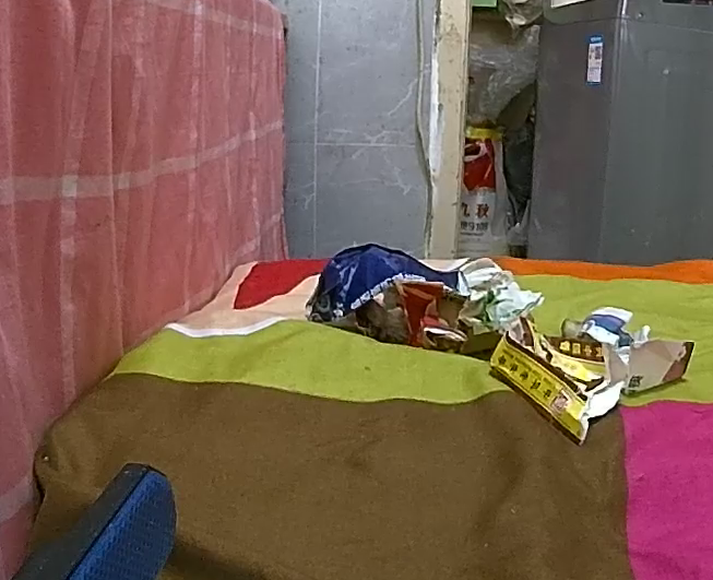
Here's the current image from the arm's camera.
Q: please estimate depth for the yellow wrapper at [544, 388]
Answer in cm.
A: approx. 31.0 cm
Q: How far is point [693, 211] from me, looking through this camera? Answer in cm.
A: approx. 128.7 cm
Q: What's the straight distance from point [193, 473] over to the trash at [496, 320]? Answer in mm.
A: approx. 188 mm
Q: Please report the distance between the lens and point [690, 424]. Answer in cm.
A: approx. 28.7 cm
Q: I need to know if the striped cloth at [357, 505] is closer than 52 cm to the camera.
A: yep
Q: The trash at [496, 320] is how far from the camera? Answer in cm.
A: approx. 36.3 cm
